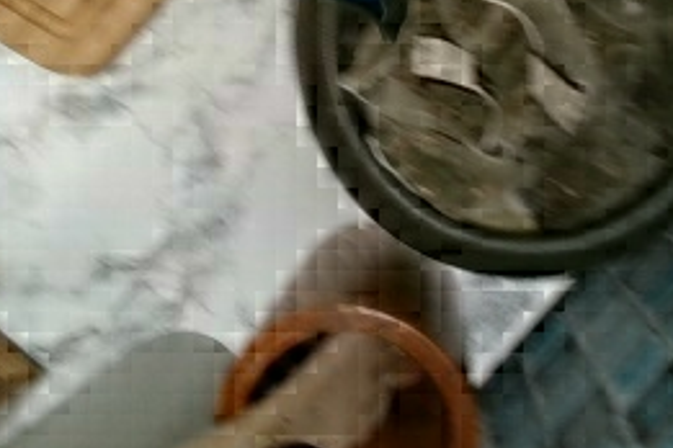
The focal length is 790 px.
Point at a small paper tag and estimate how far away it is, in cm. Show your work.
Position in the image: (444, 63)
Endpoints: (413, 54), (476, 68)
Size in pixels = sqrt((476 - 413)**2 + (68 - 54)**2) = 65 px
Real size ~ 2.0 cm
Depth = focal length * real size / size in pixels = 790 * 2.0 / 65 = 24.3 cm
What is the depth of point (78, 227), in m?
0.411
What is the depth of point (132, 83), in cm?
40.0
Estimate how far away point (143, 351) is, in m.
0.393
